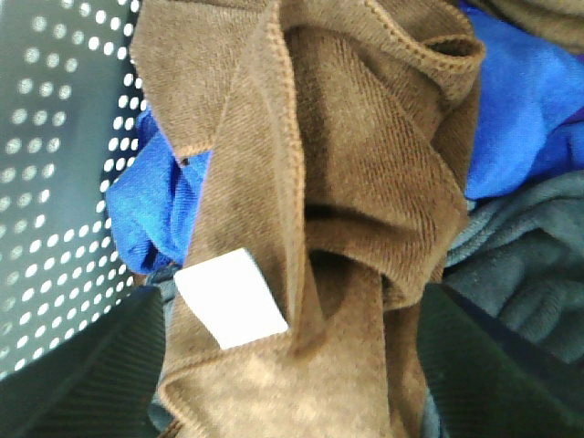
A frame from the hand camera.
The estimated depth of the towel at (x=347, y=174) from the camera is 15.1 centimetres.
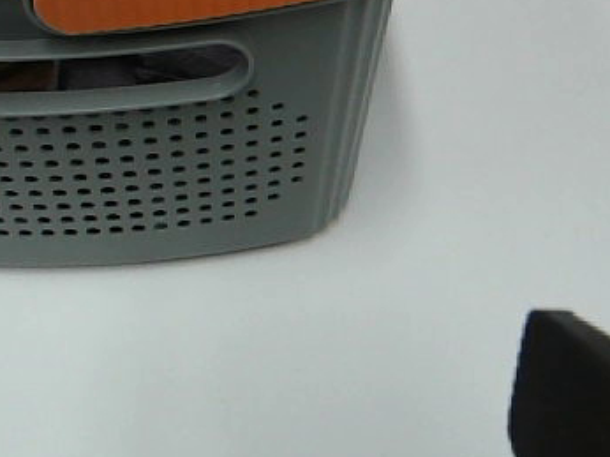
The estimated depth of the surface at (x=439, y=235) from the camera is 44.7 centimetres.
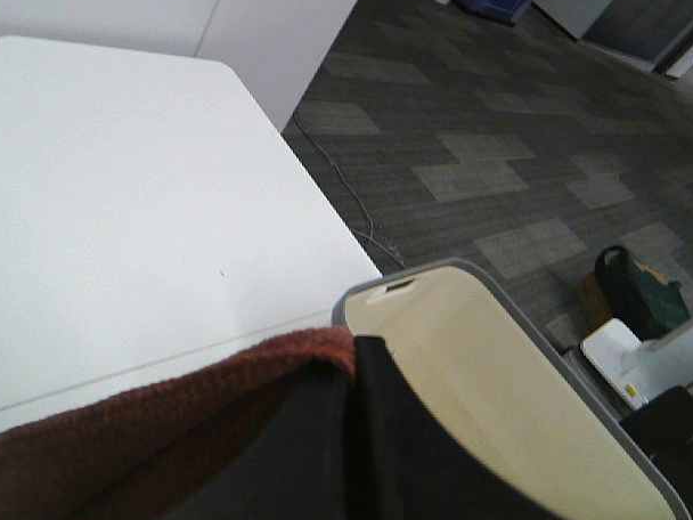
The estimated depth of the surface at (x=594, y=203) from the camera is 367.1 centimetres.
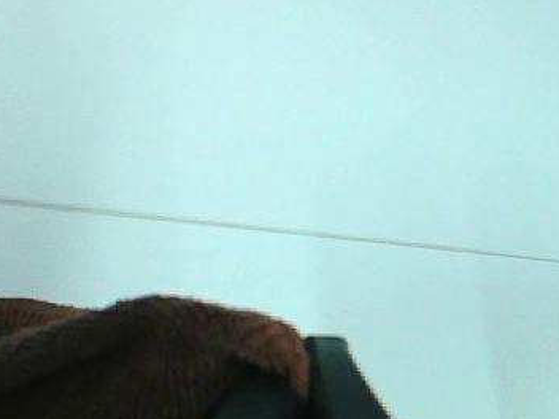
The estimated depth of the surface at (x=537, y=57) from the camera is 82.9 centimetres.
